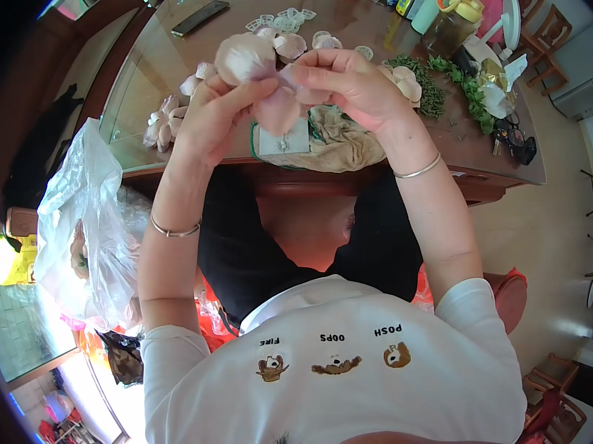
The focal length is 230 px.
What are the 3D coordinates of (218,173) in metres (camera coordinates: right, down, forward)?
(-0.149, -0.092, 0.408)

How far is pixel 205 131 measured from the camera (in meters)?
0.174

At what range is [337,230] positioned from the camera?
0.845 metres

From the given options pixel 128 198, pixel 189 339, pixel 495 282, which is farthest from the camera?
pixel 495 282

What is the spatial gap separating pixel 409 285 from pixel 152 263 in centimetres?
47.5

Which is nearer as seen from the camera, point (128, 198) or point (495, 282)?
point (128, 198)

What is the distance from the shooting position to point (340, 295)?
1.057 feet

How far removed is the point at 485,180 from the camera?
444 millimetres

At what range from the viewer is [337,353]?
7.55 inches

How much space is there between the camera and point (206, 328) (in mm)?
636

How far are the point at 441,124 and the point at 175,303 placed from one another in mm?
553

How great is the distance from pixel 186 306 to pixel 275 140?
285mm

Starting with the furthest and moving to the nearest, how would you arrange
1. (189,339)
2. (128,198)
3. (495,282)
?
(495,282) > (128,198) > (189,339)

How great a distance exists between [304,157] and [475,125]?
40.5cm

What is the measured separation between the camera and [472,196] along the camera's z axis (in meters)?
0.602

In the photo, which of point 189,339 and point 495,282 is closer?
point 189,339

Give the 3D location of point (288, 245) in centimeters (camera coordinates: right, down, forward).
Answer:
(-3.3, 9.3, 90.5)

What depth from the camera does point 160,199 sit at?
0.209 metres

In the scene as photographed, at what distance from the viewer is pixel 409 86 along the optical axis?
342mm

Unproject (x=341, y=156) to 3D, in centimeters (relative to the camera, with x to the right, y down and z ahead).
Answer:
(7.2, -10.7, 35.4)

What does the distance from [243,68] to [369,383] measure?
0.299 m

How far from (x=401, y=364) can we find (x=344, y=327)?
2.82 inches
